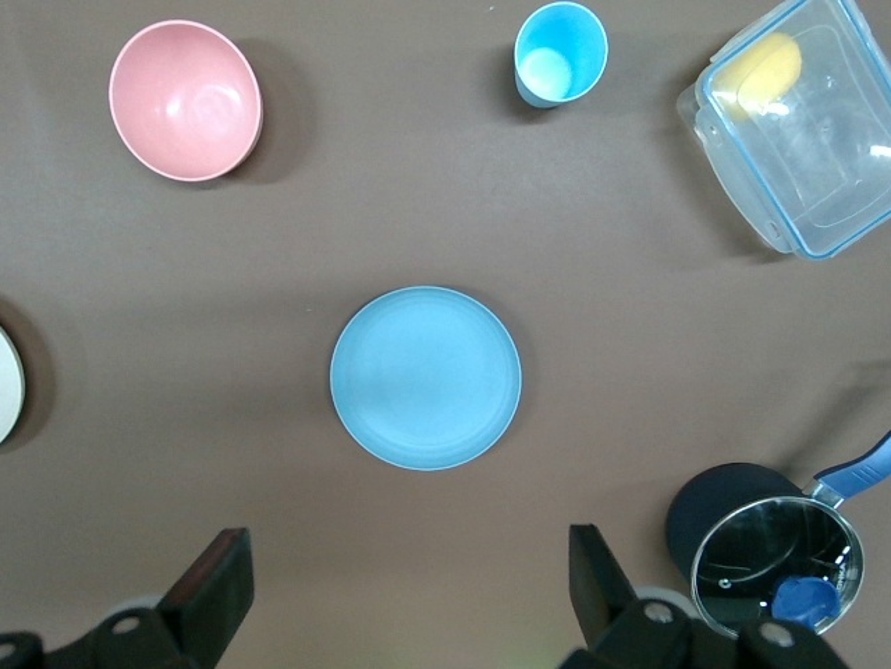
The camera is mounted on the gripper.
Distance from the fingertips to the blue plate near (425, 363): 0.419 meters.
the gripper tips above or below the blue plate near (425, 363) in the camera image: Below.
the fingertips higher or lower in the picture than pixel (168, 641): Higher.
